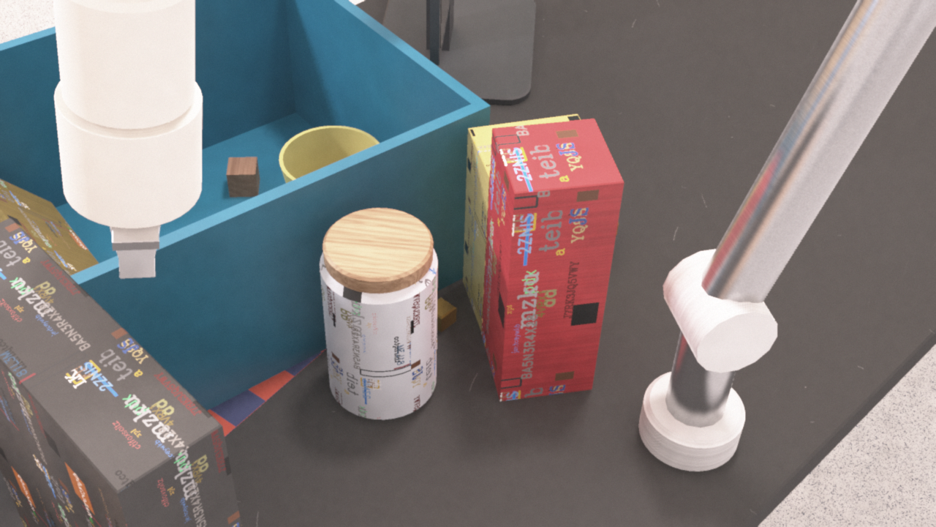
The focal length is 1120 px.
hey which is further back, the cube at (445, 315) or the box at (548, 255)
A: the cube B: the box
A
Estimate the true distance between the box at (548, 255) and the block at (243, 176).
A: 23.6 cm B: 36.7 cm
B
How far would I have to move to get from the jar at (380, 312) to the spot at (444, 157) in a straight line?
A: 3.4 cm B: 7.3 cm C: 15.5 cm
C
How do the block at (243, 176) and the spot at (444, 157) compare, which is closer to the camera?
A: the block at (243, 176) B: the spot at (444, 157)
B
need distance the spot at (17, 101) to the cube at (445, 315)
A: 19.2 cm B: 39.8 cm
B
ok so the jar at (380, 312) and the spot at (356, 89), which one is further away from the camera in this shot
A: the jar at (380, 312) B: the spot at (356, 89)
B
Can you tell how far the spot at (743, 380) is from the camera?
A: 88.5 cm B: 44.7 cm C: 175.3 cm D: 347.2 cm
A
